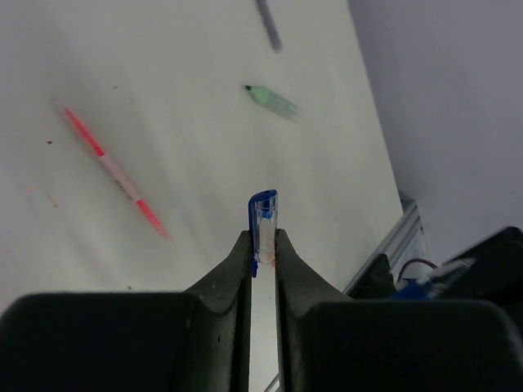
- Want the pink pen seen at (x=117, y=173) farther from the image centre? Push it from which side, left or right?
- right
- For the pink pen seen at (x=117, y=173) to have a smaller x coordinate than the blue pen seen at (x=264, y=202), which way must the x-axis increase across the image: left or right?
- right
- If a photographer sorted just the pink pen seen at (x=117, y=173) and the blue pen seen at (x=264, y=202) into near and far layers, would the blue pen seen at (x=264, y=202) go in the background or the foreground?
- the foreground
